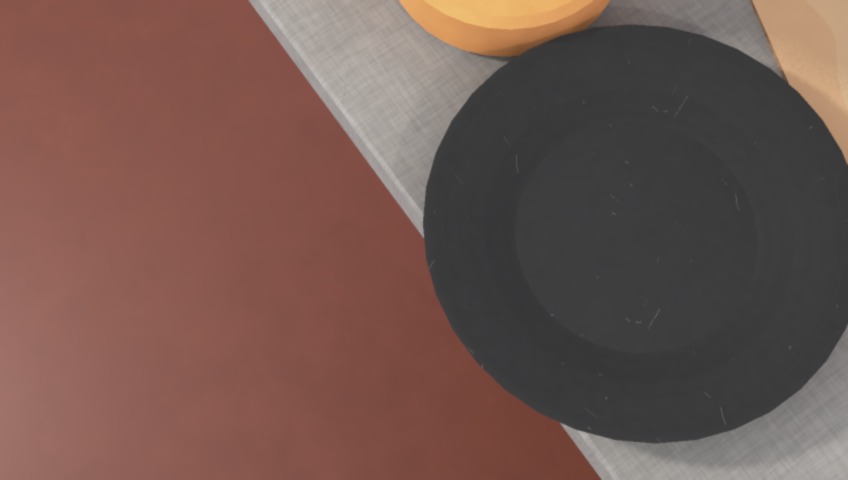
Which object, the surface at (611, 438) or the surface at (167, 382), has more distance to the camera?

The surface at (167, 382), by depth.

I need to know: is the surface at (326, 342) nearer the camera than the plate at (641, 233) is?

No

how far away is the surface at (594, 276) from the camera in this shot
(in cm)

Around 51.4 cm.

What is the depth value of the surface at (814, 150)? (in cm)

51.5 cm.

